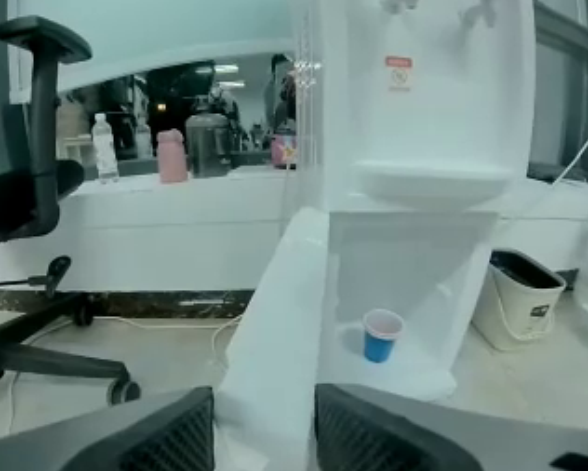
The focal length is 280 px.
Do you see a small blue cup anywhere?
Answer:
Yes.
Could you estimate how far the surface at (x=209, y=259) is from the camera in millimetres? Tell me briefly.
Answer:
Roughly 682mm from the viewpoint.
